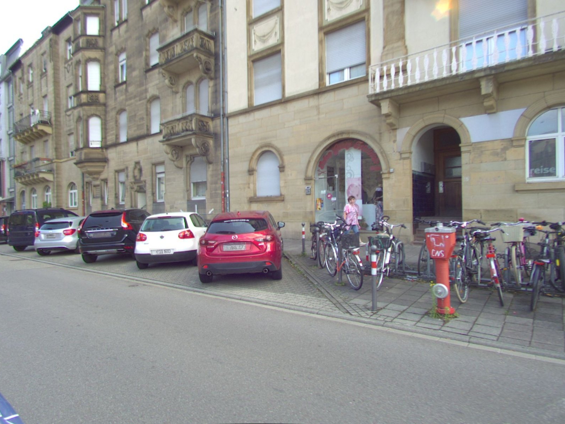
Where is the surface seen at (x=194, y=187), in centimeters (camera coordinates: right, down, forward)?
(-456, -124, 1799)

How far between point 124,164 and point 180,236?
14388mm

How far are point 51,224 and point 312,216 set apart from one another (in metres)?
10.3

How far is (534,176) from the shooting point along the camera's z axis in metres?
9.36

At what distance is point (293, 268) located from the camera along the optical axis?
877cm

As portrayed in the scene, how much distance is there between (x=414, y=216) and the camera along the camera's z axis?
1116 centimetres

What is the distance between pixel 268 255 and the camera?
684 cm

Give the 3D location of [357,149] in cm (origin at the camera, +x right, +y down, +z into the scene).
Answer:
(259, -209, 1236)

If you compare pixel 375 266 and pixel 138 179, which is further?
pixel 138 179

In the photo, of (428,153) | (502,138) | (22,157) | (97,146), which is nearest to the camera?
(502,138)

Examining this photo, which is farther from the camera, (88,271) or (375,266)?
(88,271)

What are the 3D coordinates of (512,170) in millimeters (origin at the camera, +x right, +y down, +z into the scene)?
(5910, -1051, 9445)

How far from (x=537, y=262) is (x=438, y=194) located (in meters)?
8.59

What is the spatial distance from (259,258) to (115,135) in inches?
742

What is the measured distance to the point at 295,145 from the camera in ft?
44.2

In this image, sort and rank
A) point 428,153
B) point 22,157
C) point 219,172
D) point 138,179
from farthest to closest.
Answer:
point 22,157
point 138,179
point 219,172
point 428,153

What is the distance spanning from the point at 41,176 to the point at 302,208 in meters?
23.7

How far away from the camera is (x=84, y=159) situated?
73.1ft

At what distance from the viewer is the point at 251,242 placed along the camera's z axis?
684 centimetres

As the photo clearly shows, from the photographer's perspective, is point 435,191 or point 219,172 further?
point 219,172

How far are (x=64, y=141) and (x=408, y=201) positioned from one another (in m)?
26.7

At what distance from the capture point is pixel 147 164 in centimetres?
1961

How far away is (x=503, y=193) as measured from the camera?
376 inches
